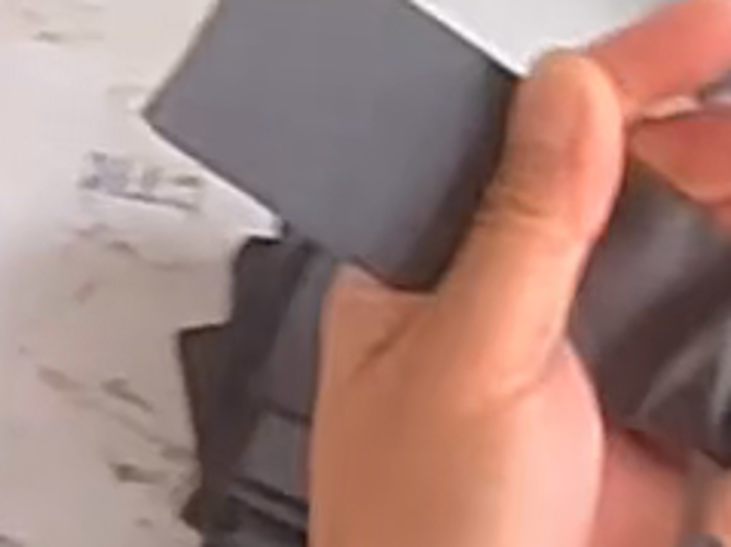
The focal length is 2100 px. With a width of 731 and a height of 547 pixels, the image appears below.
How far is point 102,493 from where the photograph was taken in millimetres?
570

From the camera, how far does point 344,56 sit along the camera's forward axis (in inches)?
14.41

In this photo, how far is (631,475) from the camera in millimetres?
387

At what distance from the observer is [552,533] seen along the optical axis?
1.184ft

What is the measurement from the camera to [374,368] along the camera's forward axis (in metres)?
0.363

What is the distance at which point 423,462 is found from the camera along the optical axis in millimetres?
357

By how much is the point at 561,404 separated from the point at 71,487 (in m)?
0.242

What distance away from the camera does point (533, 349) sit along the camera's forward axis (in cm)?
35.9

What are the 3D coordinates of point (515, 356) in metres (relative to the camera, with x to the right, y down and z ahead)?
(0.025, 0.014, 0.356)

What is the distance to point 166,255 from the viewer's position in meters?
0.595

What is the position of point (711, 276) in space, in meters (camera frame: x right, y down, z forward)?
(0.063, 0.001, 0.381)

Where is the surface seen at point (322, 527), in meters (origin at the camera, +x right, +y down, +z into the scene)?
(-0.008, 0.045, 0.372)

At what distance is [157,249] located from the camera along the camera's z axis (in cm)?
59.6

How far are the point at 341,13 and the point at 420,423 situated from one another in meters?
0.073
